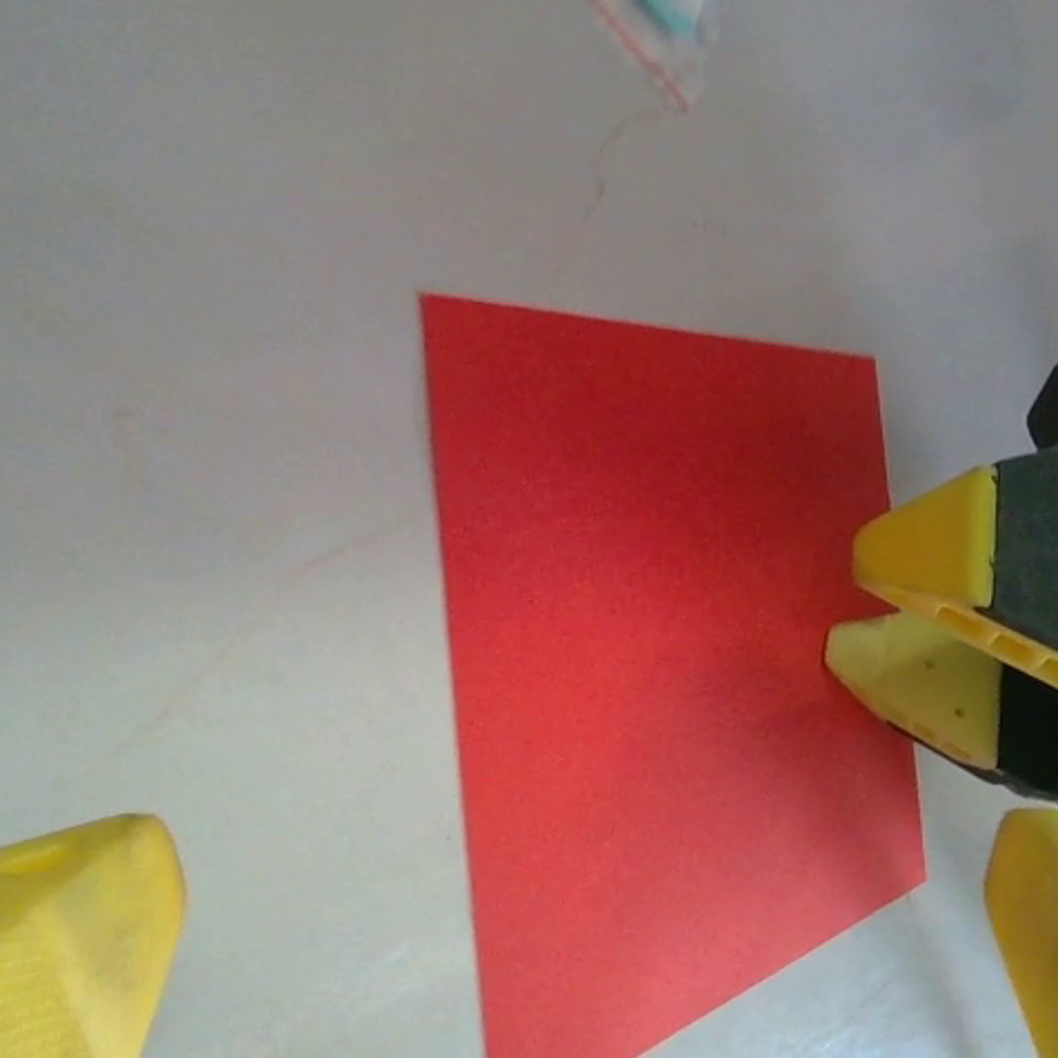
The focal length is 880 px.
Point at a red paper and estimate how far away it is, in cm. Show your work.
Position in the image: (687, 805)
Edge pixels: (647, 330), (709, 1009)
Span in the image = √((709 − 647)² + (1009 − 330)²) = 682 px
Physical span ≈ 19.4 cm
Depth = focal length × physical span ÷ span in the image = 880 × 19.4 ÷ 682 = 25.0 cm
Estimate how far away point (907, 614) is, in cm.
29.5
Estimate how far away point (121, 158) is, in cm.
16.3
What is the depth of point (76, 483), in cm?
15.5
